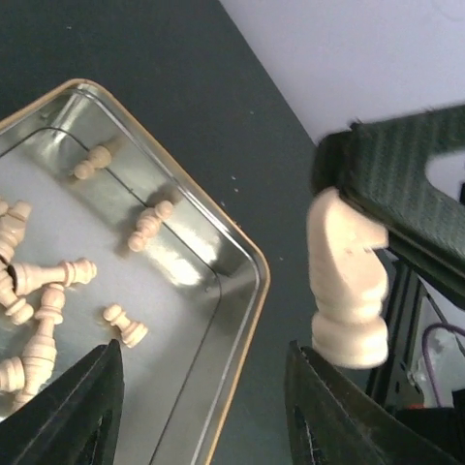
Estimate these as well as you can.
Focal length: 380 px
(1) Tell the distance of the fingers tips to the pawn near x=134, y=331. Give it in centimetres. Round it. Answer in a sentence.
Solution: Distance from the claw tips to the pawn near x=134, y=331 is estimated at 14 centimeters.
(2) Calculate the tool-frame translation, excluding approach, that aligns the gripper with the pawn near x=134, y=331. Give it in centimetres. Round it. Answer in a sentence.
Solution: To center the pawn near x=134, y=331 on the tool axis, the gripper moves 4 centimeters to the left and 8 centimeters down.
